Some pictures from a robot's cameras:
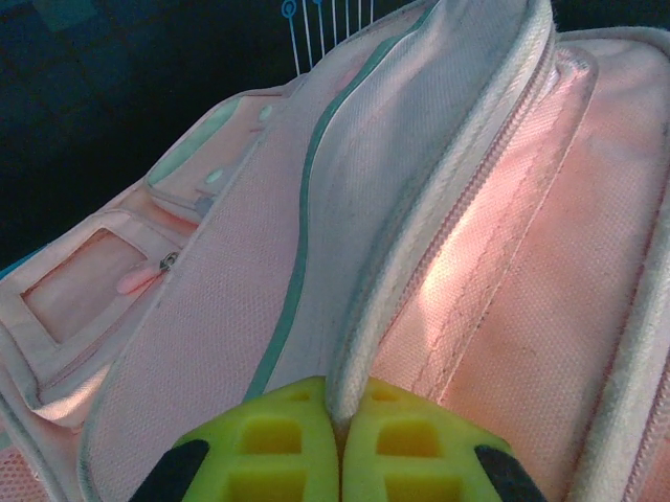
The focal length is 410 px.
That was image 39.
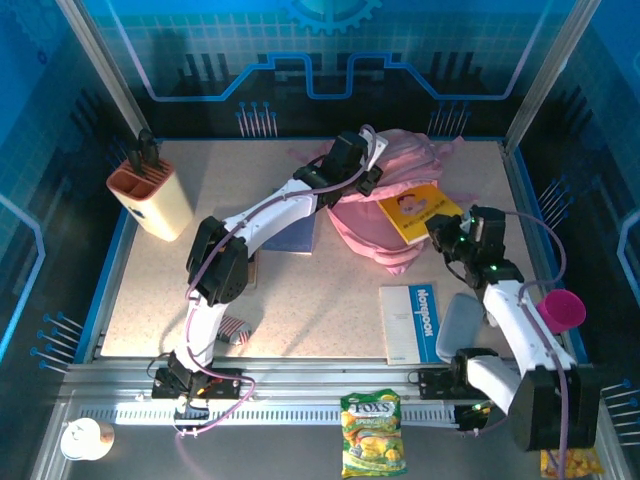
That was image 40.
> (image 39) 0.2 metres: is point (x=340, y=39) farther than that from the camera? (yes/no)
Yes.
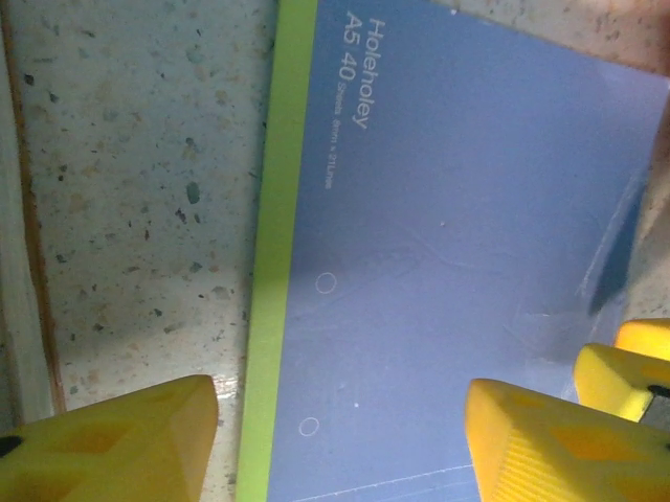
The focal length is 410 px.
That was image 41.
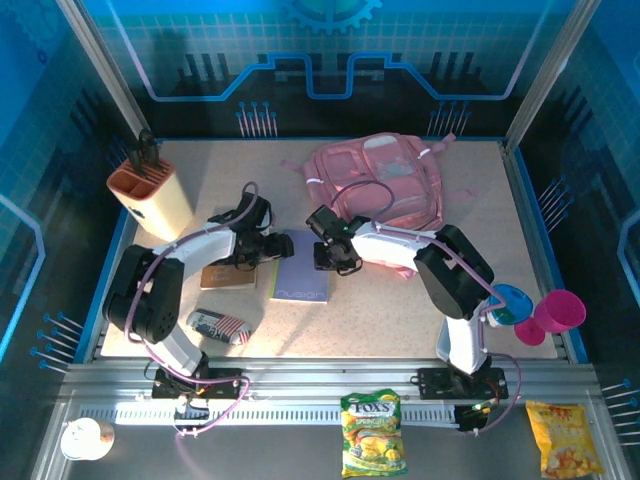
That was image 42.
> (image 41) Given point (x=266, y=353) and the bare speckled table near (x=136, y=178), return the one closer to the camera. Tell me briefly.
The bare speckled table near (x=136, y=178) is the nearer one.
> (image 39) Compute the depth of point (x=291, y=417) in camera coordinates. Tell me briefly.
Estimated at 0.071 metres.
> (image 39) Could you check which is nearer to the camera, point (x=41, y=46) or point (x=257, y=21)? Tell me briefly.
Point (x=41, y=46), I think.
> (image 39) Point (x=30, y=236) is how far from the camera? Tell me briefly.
0.360 metres from the camera.
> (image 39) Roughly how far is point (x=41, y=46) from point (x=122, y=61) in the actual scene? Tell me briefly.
About 0.055 metres, straight-line.
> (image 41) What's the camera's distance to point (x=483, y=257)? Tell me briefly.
Looks like 0.144 metres.
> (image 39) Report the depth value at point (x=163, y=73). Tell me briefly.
Somewhere near 0.349 metres.
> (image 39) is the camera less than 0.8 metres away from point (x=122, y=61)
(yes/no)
Yes.
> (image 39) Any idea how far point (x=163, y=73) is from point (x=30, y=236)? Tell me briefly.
That's roughly 0.188 metres.
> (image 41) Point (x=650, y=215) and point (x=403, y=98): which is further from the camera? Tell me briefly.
Point (x=650, y=215) is deeper.
